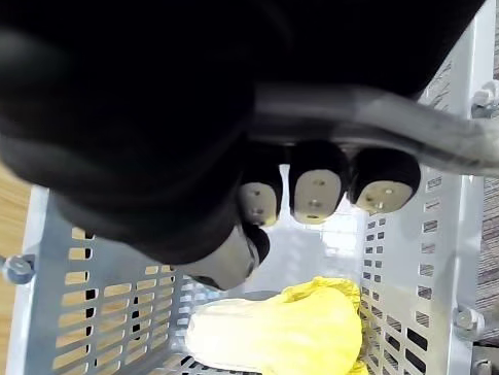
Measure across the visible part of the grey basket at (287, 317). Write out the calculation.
Physical span ≈ 26.6 cm
Edge pixels: (13, 318), (450, 317)
Span in pixels = √((450 − 13)² + (318 − 317)²) = 437 px
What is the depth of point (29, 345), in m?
0.205
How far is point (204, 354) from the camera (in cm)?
31.7
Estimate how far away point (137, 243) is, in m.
0.073
